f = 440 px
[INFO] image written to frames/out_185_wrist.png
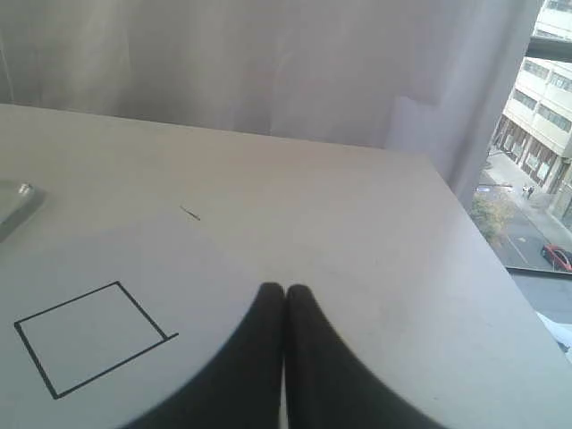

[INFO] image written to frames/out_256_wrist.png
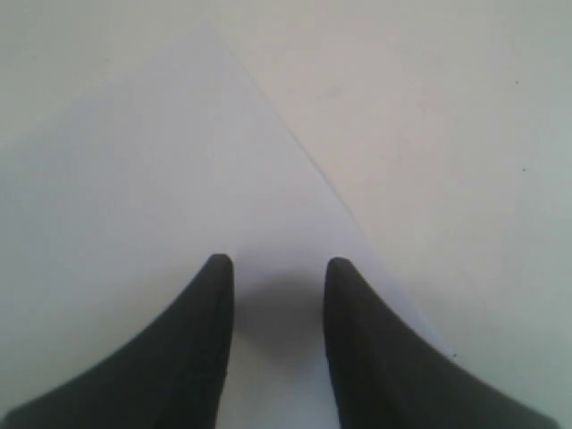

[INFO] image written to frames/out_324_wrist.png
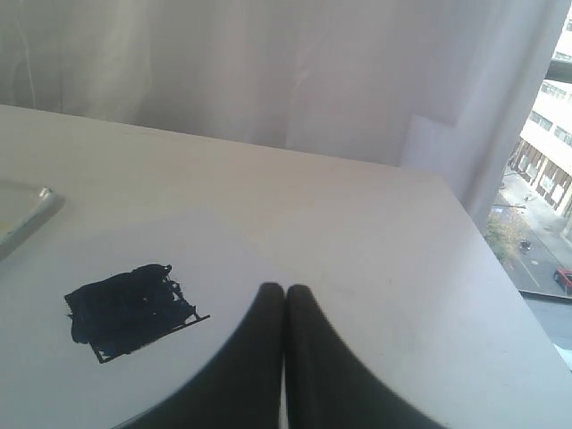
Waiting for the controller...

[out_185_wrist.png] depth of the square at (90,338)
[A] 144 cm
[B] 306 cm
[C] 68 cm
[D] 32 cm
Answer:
[D]
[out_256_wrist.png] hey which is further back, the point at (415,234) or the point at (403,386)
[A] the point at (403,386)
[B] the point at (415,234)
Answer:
[B]
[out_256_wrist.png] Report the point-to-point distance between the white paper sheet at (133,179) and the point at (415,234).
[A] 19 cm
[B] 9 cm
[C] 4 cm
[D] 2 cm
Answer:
[B]
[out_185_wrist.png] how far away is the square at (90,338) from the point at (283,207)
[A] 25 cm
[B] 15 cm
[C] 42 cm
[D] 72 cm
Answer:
[A]
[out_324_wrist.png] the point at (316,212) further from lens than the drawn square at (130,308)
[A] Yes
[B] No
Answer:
[A]
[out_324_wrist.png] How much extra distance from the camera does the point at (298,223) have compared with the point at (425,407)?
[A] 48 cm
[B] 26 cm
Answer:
[A]
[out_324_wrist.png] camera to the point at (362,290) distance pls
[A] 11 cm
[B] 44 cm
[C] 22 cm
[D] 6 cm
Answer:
[B]
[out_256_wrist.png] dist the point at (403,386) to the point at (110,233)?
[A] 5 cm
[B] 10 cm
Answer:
[B]
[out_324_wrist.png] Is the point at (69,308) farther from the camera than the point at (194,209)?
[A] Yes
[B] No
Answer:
[B]
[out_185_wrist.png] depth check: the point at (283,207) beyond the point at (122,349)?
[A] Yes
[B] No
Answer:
[A]
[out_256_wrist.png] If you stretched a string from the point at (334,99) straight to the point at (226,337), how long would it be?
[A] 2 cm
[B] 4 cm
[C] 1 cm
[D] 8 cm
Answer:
[D]
